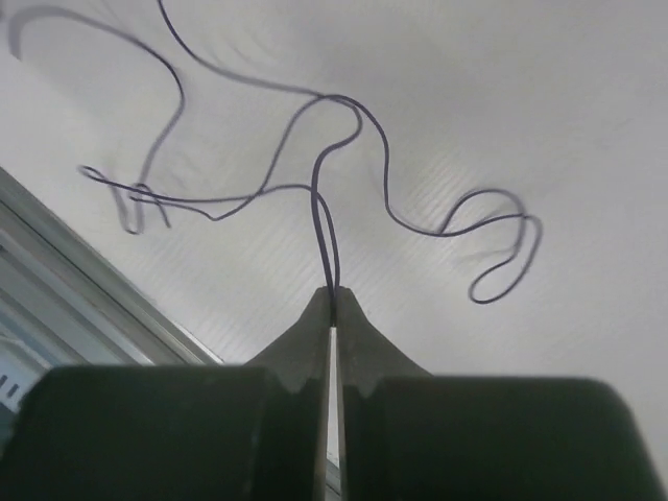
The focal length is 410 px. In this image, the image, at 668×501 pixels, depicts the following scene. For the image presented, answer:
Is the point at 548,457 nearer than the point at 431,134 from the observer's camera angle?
Yes

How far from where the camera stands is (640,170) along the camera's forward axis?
22.7 cm

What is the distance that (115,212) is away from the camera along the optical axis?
0.28 m

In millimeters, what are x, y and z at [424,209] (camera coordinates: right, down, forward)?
(54, -28, 248)

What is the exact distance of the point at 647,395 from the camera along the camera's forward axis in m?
0.26

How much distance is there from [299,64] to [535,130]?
0.14 m

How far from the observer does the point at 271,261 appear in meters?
0.27

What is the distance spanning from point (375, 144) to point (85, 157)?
0.628 ft

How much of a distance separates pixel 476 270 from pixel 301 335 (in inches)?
7.16

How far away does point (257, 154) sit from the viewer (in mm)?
253

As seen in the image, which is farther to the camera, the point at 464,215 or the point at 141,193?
the point at 141,193

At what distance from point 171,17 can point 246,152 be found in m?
0.09

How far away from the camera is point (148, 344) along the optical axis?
11.78 inches

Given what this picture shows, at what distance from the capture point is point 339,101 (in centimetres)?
23.9

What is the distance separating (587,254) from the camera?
9.54 inches

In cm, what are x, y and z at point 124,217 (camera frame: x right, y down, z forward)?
(-14.3, -2.6, 27.5)

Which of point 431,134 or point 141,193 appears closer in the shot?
point 431,134
